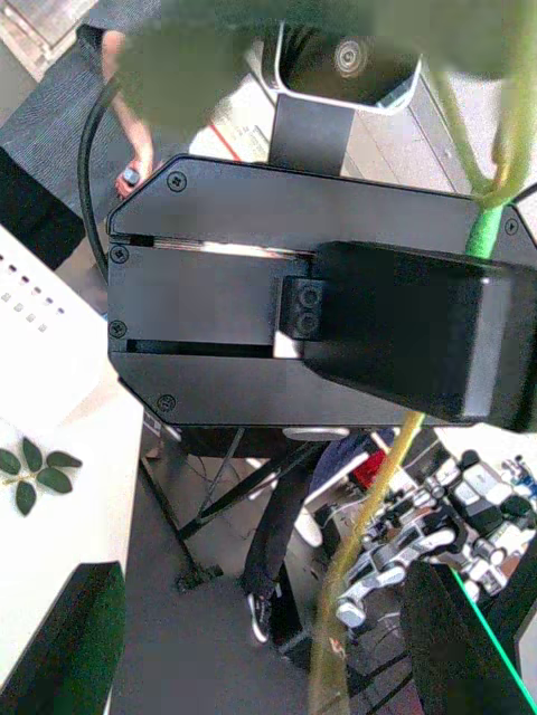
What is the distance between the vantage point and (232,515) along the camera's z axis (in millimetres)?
2776

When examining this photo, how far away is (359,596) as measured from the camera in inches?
93.97

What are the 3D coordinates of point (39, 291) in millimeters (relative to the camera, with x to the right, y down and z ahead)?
(-387, -115, 747)

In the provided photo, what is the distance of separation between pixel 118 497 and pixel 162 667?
1243 mm

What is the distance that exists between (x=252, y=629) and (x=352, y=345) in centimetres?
240.6

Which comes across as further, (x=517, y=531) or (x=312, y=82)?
(x=517, y=531)

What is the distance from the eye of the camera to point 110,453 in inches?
28.80

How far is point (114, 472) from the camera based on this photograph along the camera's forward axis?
2.306 ft

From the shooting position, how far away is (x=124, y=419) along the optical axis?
2.792 feet

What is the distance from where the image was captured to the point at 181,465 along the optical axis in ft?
8.95

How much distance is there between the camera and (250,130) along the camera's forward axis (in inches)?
212.93

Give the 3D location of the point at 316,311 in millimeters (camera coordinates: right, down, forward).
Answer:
(12, -11, 104)

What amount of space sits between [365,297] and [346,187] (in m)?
0.04

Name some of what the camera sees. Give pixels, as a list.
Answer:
- stem (357, 524)

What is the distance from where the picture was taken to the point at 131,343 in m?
0.11

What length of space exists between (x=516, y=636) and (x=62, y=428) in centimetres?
61.6

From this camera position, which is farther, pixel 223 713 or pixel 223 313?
pixel 223 713

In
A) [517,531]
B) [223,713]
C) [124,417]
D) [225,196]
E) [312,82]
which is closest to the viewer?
[225,196]
